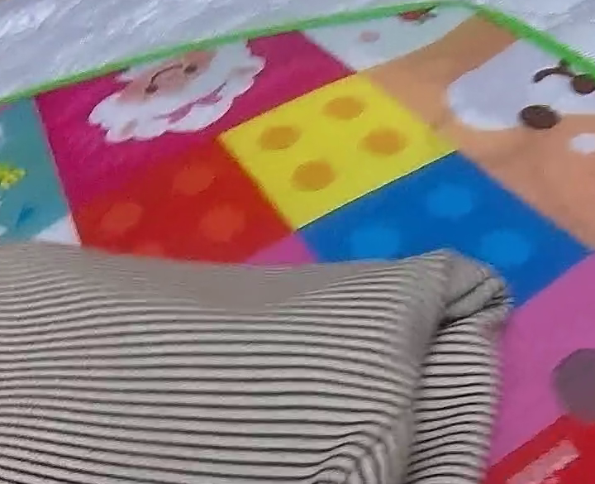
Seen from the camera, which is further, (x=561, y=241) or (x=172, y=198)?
(x=172, y=198)

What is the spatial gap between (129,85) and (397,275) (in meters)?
0.319

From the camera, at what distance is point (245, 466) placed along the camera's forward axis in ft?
0.449

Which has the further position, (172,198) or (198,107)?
(198,107)

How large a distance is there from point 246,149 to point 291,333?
194 millimetres

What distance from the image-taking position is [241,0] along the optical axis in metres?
0.513

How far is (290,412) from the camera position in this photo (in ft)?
0.473

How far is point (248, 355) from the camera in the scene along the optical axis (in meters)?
0.158

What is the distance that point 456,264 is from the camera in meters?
0.181

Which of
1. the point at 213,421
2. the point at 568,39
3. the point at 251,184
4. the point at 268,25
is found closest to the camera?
the point at 213,421

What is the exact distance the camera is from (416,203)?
0.280 metres

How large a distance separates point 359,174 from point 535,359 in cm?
13.4

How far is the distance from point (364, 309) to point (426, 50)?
0.261 metres

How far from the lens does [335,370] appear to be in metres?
0.149

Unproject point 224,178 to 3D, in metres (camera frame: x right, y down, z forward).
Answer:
(-0.038, -0.034, 0.324)

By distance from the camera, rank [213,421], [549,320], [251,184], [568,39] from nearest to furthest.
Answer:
1. [213,421]
2. [549,320]
3. [251,184]
4. [568,39]

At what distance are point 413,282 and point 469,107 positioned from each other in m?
0.189

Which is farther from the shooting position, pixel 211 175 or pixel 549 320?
pixel 211 175

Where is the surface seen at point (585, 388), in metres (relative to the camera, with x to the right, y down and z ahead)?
(0.099, 0.046, 0.191)

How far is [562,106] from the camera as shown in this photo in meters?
0.310

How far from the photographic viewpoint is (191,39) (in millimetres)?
474

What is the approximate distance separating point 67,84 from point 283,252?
0.287 meters

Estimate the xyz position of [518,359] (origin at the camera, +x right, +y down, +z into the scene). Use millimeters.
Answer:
(78, 39, 206)
